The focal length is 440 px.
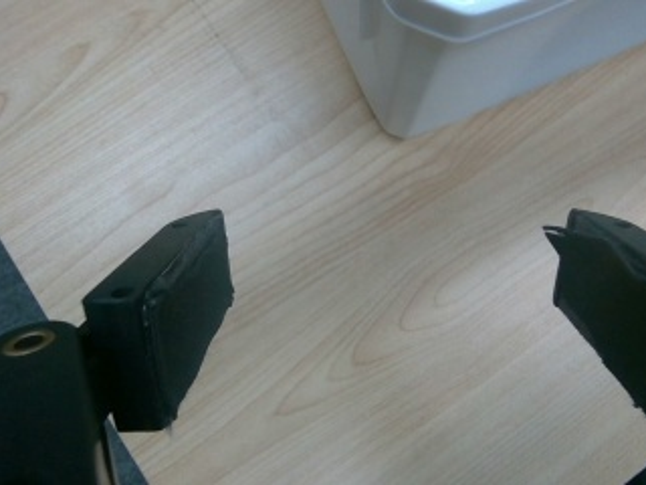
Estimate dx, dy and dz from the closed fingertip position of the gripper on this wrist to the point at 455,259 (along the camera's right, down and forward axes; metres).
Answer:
(0.051, 0.003, 0.117)

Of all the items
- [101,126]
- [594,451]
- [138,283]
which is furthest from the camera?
[101,126]

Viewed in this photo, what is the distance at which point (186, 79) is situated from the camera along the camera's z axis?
0.25m

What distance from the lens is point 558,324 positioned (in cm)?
22.2

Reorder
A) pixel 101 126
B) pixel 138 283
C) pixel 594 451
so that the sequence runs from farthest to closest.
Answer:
pixel 101 126
pixel 594 451
pixel 138 283

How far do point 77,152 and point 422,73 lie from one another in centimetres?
18.9

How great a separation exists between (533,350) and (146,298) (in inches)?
8.23

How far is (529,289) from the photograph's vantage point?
0.23 m

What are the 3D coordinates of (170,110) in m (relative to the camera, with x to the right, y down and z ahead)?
(-0.083, -0.073, 0.246)

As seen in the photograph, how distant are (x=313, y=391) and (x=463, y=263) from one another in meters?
0.10

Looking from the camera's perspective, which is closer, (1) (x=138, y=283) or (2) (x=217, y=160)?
(1) (x=138, y=283)

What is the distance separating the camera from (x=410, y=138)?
238 mm

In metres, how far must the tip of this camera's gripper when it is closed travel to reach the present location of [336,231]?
0.12

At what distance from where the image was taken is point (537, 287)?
8.84 inches

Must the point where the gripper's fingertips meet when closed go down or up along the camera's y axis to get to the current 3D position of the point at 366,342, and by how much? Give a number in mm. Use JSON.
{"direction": "down", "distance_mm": 45}

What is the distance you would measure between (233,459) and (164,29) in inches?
9.23

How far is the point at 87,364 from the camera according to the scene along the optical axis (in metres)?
0.07

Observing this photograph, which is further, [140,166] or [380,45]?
[140,166]

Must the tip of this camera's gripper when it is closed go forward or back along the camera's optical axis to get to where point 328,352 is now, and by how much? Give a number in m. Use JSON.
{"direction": "forward", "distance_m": 0.115}

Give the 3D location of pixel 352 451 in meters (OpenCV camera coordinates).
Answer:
(0.015, 0.105, 0.219)

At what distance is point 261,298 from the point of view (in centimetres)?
23.1

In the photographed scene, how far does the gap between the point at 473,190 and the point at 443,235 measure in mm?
30

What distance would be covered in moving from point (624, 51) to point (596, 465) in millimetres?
231

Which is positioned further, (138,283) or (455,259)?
(455,259)

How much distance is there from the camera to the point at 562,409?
0.22 meters

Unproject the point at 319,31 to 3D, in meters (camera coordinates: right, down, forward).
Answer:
(-0.001, -0.120, 0.249)

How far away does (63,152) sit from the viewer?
246mm
